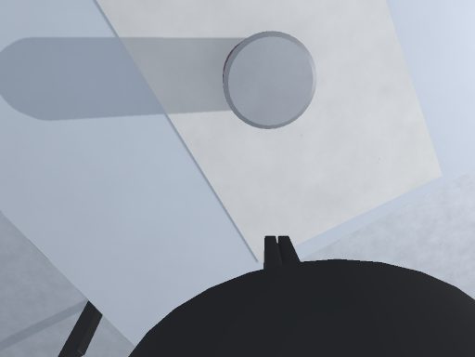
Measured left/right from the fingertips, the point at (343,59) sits 10.4 centimeters to the right.
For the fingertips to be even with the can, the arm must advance 15.1 centimeters.
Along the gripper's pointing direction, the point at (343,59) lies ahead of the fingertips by 26.3 centimeters.
